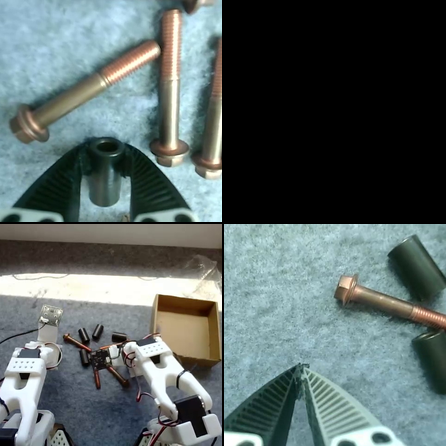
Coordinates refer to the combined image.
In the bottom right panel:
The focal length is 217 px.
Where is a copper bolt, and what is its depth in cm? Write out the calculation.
Position in the image: (391, 303)
Endpoints: (337, 286), (443, 314)
Span in pixels = √((443 − 337)² + (314 − 286)²) = 110 px
Actual span ≈ 6.6 cm
Depth = focal length × actual span / span in pixels = 217 × 6.6 / 110 = 13.0 cm
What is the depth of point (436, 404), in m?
0.136
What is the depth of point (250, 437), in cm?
7.5
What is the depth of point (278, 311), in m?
0.146
